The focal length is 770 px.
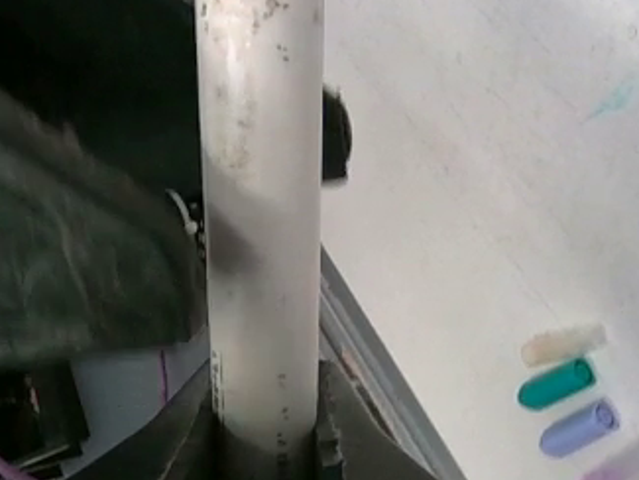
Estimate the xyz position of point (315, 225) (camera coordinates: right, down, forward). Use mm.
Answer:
(-1, -2, 98)

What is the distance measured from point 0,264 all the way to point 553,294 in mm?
254

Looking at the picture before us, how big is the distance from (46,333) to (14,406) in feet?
2.591

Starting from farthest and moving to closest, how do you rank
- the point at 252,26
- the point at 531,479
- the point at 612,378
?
1. the point at 531,479
2. the point at 612,378
3. the point at 252,26

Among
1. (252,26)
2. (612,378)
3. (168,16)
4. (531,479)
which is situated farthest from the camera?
(531,479)

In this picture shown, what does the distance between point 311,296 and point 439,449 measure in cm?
28.7

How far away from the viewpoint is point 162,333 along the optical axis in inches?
3.24

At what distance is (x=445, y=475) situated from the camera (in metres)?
0.365

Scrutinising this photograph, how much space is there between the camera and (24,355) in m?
0.086

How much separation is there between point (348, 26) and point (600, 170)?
0.517 feet

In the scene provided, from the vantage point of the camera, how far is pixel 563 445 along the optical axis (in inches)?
11.67

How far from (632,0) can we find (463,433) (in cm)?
19.3

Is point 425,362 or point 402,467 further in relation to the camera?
point 425,362

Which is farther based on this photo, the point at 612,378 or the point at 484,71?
the point at 484,71

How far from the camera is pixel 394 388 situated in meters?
0.389

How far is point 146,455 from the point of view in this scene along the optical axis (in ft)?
0.307

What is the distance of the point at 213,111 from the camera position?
3.52 inches

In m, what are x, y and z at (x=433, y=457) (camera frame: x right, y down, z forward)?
(0.056, 0.106, 0.370)

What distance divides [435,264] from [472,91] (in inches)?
3.09

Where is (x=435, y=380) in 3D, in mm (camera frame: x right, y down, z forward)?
(55, 66, 361)

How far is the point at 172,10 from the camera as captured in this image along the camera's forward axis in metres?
0.137

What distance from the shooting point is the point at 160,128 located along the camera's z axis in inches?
5.72

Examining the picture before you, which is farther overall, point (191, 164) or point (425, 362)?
point (425, 362)
